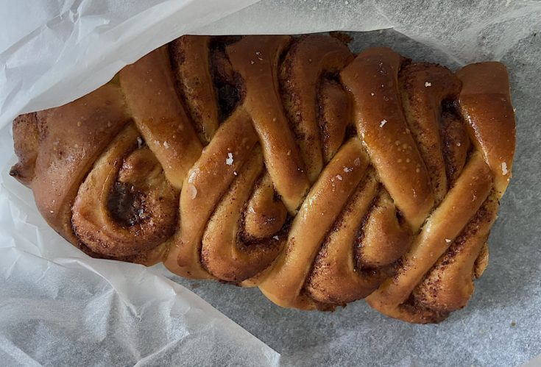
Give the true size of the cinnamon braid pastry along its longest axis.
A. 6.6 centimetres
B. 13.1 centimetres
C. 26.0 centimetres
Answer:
C
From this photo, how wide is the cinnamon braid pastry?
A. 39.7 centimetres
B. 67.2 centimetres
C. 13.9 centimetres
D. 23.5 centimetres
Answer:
C
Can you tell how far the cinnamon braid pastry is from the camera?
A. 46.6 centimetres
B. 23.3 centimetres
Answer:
A
